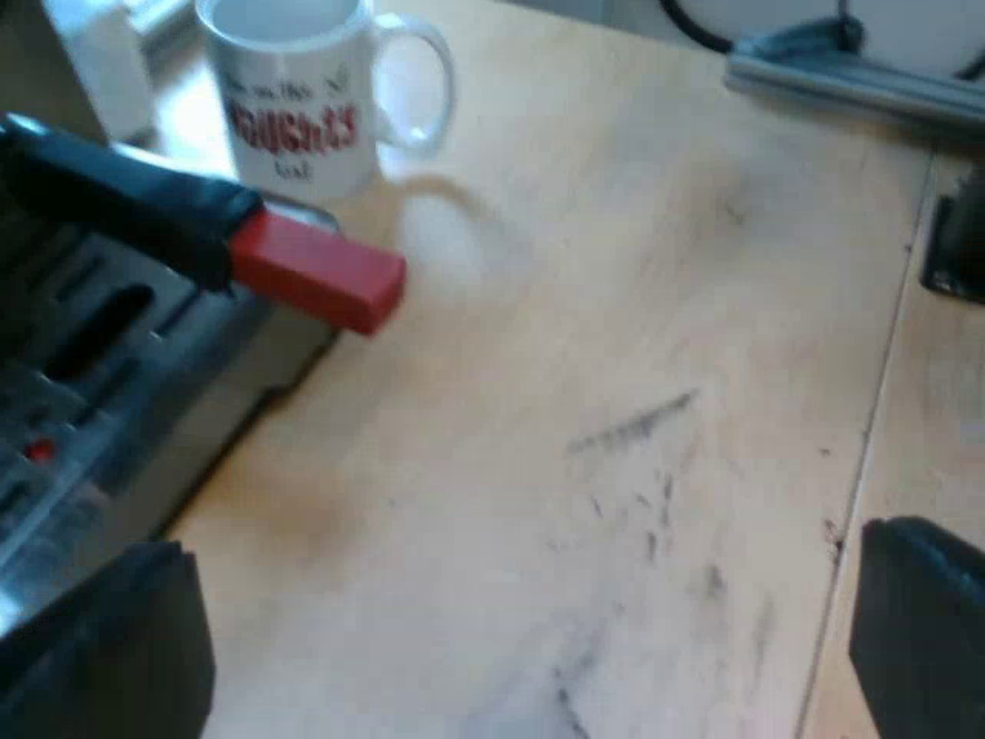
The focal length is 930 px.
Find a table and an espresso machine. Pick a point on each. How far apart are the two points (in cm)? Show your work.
Table: pixel (648, 308), depth: about 46.3 cm
Espresso machine: pixel (62, 416), depth: about 33.7 cm
Difference across the image: about 23.5 cm
Depth difference = 46.3 - 33.7 = 12.6 cm
Total distance = sqrt(difference across the image^2 + depth difference^2) = sqrt(23.5^2 + 12.6^2) = 26.7 cm
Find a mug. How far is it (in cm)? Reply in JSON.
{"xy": [300, 110], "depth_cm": 45.7}
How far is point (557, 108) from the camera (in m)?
0.569
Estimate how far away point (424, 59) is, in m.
0.597
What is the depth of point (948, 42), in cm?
112.1
